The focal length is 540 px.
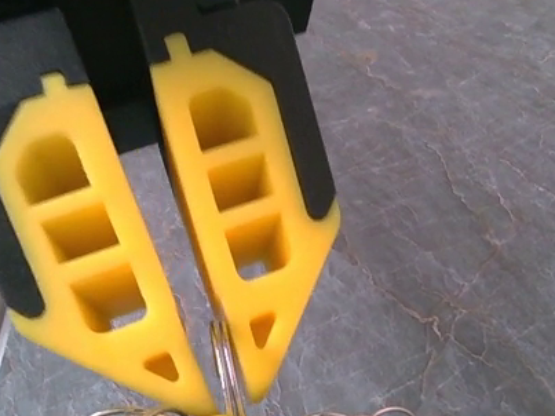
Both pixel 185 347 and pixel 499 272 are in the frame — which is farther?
pixel 499 272

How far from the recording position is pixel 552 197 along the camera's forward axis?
1.083ft

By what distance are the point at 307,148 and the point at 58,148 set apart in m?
0.04

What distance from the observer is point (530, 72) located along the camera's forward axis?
0.43m

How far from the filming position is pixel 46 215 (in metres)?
0.09

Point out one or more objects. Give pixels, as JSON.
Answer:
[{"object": "keyring", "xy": [229, 349]}]

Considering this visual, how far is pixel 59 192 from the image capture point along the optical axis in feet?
0.33

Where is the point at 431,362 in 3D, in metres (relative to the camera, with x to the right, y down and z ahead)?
(0.075, 0.076, 0.262)

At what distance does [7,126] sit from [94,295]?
33 mm

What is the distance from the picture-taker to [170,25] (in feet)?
0.31

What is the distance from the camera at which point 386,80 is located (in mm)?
448

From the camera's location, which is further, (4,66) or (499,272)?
(499,272)

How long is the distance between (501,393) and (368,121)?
8.84 inches

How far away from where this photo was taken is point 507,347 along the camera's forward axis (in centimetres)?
26.3

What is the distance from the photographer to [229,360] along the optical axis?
0.10 metres

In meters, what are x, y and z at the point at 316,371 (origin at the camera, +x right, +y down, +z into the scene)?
(0.019, 0.082, 0.267)

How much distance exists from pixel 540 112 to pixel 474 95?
4.8 cm

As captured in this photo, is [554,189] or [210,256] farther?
[554,189]
